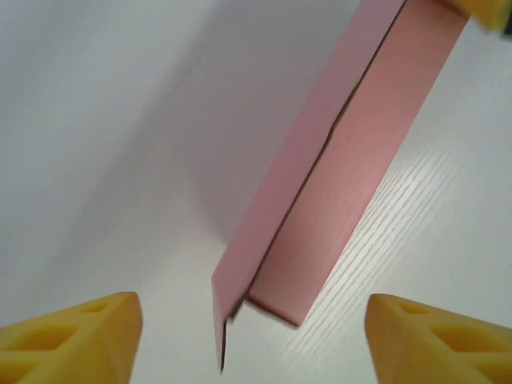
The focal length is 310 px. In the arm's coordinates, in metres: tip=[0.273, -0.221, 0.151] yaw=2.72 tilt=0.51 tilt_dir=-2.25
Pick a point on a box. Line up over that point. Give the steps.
Box: pixel (352, 160)
Going straight down, the gripper lands at: (249, 283)
Gap right in the picture: about 0.041 m
Gap up in the picture: about 0.049 m
Picture right, in the arm's axes = (cos(yaw), sin(yaw)) = (cos(2.72), sin(2.72)) = (-0.912, 0.409)
Picture up, in the arm's axes = (-sin(yaw), cos(yaw)) = (-0.409, -0.912)
Move = gap right * picture right + gap up * picture up = 0.041 * (-0.912, 0.409) + 0.049 * (-0.409, -0.912) = (-0.057, -0.028) m
New position = tip + move = (0.273, -0.221) + (-0.057, -0.028) = (0.216, -0.249) m
Distance to move = sqrt((-0.057)^2 + (-0.028)^2) = 0.064 m
Already lined up (within 0.02 m)? 0.064 >= 0.02, so no
